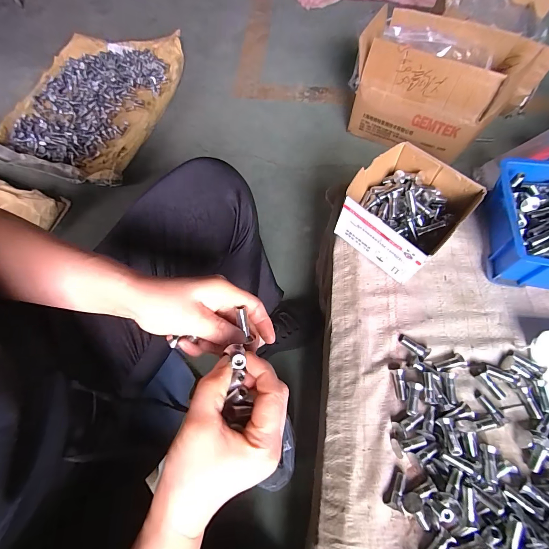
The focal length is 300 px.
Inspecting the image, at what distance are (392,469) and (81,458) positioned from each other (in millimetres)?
316

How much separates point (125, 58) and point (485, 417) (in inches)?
62.55

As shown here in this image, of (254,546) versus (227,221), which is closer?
(227,221)

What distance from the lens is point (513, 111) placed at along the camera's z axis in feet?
3.546

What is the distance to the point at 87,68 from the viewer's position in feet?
3.888

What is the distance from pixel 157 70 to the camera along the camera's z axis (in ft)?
3.895

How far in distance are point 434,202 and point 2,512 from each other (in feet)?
1.755

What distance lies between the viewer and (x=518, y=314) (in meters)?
0.413

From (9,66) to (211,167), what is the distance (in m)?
1.496

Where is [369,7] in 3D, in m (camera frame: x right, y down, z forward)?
(0.440, -1.233, 1.401)

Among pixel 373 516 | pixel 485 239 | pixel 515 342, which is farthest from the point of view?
pixel 485 239

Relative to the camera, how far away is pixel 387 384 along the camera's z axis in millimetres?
374

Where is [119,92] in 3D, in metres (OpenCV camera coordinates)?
(-0.575, -0.673, 1.124)

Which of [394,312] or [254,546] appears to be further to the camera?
[254,546]

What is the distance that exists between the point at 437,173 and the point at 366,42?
0.626 meters

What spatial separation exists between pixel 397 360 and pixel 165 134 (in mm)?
974

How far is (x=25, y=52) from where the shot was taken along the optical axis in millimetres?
1249

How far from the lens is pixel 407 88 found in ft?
2.775

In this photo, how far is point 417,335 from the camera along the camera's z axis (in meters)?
0.400

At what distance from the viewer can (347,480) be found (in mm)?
326

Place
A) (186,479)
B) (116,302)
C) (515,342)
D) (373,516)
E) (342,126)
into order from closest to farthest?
(186,479), (116,302), (373,516), (515,342), (342,126)

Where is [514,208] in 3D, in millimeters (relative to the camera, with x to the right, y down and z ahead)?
(331, -91, 419)

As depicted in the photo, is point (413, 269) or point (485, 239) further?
point (485, 239)
